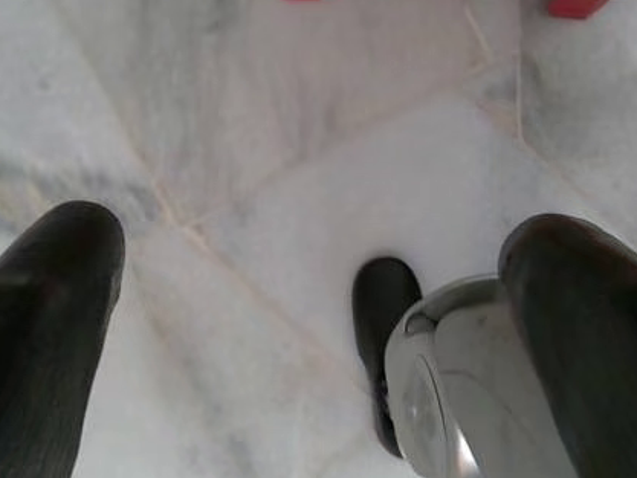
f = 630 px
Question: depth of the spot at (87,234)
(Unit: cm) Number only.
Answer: 9.1

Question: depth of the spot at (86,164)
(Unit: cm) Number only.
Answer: 63.5

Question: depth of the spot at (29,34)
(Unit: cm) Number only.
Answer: 63.9

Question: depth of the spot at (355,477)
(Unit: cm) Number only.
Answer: 63.5

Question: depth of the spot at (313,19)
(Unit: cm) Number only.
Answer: 63.7

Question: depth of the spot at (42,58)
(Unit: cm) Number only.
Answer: 63.8

